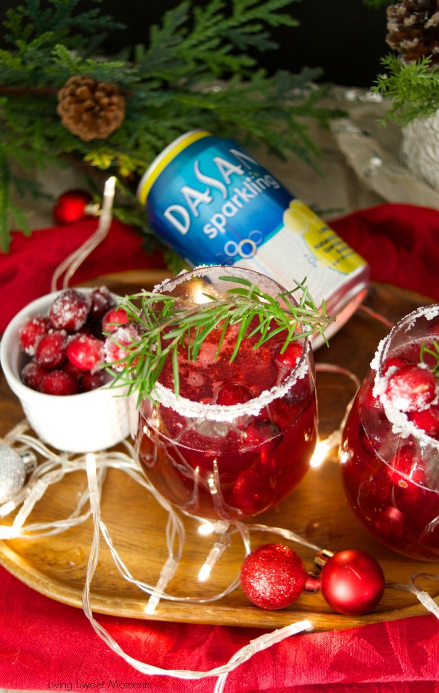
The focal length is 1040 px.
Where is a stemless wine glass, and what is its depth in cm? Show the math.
Location: (230, 416)
Opposite edges: (220, 517), (244, 270)
Size in pixels = √((244 - 220)² + (517 - 270)²) = 248 px
Actual size ≈ 10.7 cm
Depth = focal length · actual size / size in pixels = 1040 · 10.7 / 248 = 44.9 cm
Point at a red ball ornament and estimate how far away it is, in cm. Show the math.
Location: (273, 576)
Opposite edges: (254, 549), (291, 603)
Size in pixels = √((291 - 254)² + (603 - 549)²) = 65 px
Actual size ≈ 2.9 cm
Depth = focal length · actual size / size in pixels = 1040 · 2.9 / 65 = 46.4 cm
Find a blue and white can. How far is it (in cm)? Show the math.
Location: (247, 221)
Opposite edges: (152, 164), (364, 295)
Size in pixels = √((364 - 152)² + (295 - 164)²) = 249 px
Actual size ≈ 13.5 cm
Depth = focal length · actual size / size in pixels = 1040 · 13.5 / 249 = 56.4 cm
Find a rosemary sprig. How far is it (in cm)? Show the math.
Location: (208, 317)
Opposite edges: (110, 363), (322, 303)
Size in pixels = √((322 - 110)² + (363 - 303)²) = 220 px
Actual size ≈ 9.3 cm
Depth = focal length · actual size / size in pixels = 1040 · 9.3 / 220 = 44.0 cm
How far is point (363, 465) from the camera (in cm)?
45.1
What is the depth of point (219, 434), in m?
0.43
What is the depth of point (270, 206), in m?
0.56
